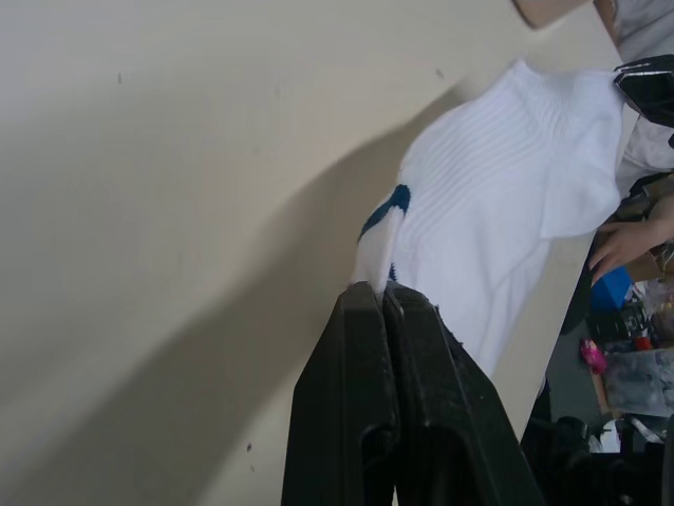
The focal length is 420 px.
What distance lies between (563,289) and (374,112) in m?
0.18

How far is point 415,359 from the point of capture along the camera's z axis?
6.6cm

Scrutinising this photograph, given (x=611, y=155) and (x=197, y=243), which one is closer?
(x=197, y=243)

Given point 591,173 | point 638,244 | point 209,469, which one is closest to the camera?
point 209,469

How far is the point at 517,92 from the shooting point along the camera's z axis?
0.571 feet

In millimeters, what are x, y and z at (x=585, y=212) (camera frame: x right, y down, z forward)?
(133, -21, 219)

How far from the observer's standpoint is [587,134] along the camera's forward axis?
21.0 cm

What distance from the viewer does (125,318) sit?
109 millimetres

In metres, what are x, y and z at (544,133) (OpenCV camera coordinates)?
(0.090, -0.052, 0.179)

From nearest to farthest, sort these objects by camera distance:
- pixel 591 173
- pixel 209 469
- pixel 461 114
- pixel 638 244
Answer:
pixel 209 469, pixel 461 114, pixel 591 173, pixel 638 244

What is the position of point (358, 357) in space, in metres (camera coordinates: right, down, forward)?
(0.004, 0.017, 0.066)

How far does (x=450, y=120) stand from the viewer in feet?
0.49

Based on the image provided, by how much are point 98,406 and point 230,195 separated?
0.07 meters

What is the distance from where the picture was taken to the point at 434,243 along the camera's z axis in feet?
0.44

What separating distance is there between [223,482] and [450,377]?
7.9cm

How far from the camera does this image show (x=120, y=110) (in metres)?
0.13

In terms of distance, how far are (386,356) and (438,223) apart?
0.257 feet

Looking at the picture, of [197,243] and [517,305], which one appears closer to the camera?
[197,243]

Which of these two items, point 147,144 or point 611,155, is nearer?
point 147,144

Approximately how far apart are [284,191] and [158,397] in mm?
81

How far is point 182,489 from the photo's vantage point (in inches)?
4.12

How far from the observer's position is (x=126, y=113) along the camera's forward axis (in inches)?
4.99
